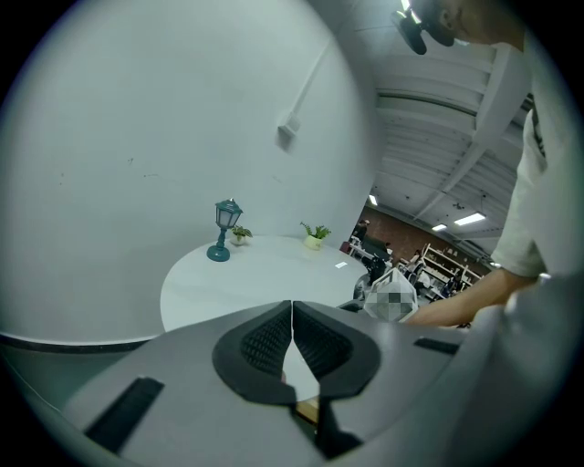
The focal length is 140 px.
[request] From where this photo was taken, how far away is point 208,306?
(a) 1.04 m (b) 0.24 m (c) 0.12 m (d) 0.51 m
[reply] (b)
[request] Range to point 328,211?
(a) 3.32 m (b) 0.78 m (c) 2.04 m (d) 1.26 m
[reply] (d)
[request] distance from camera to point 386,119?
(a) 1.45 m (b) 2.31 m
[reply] (a)
